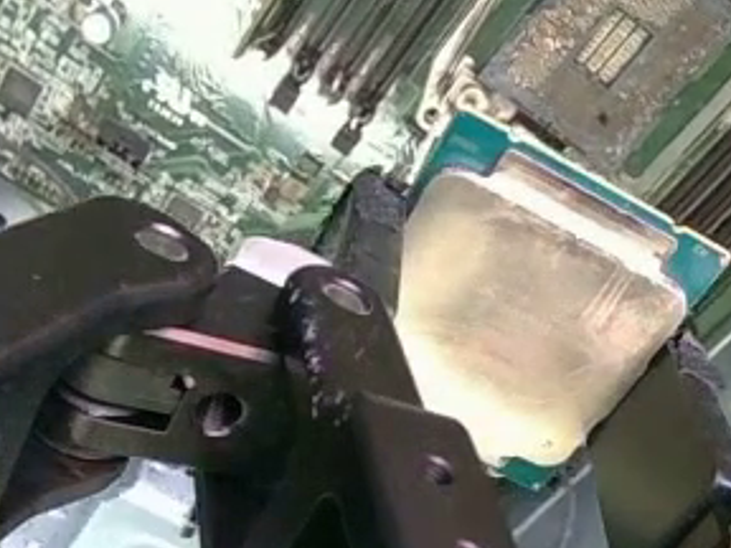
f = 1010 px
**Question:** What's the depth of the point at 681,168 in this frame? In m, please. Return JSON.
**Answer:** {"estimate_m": 0.301}

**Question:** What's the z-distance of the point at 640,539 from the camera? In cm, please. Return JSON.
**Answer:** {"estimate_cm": 12.9}

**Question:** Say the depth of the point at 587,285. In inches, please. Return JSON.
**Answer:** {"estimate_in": 5.5}

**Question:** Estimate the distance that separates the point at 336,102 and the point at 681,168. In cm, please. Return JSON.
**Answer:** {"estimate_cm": 10.4}

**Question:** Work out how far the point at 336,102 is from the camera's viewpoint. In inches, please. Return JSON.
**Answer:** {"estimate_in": 11.7}

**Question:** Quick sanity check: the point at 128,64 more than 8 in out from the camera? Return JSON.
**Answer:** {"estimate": true}

